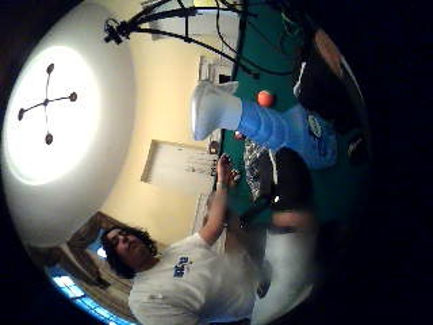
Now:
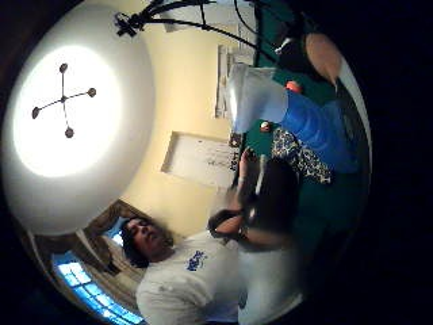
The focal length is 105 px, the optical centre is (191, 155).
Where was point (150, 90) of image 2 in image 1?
[131, 97]
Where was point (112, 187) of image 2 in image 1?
[91, 198]
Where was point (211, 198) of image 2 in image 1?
[193, 205]
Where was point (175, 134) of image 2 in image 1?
[154, 143]
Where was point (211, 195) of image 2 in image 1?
[193, 203]
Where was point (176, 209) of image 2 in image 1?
[158, 219]
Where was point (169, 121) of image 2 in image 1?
[149, 130]
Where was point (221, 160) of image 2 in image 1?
[200, 167]
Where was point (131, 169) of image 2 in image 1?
[110, 180]
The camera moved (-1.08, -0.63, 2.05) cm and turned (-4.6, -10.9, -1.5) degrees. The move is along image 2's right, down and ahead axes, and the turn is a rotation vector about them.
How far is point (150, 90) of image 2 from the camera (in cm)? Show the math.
In image 1: (131, 97)
Lens distortion: too large to triangulate
Depth: about 327.0 cm
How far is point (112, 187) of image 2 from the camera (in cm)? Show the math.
In image 1: (91, 198)
Lens distortion: too large to triangulate
Depth: about 280.1 cm
